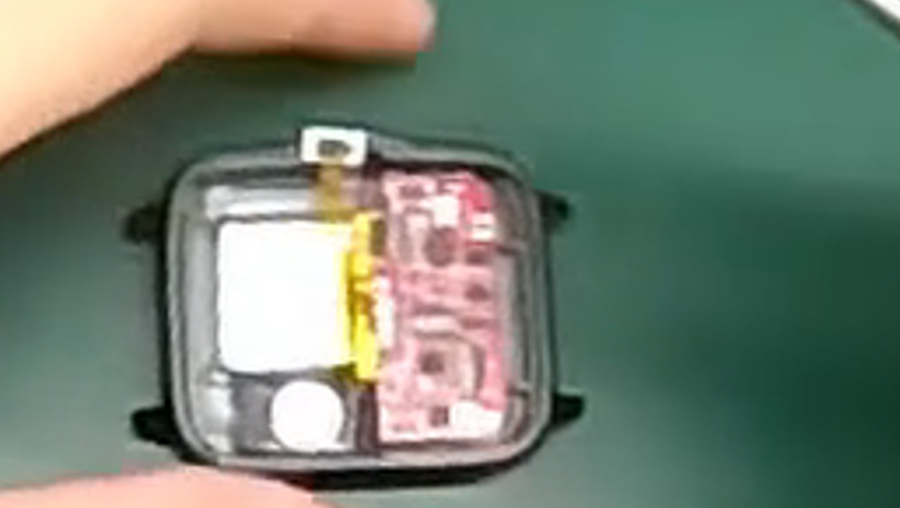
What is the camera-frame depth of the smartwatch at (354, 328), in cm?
27.5
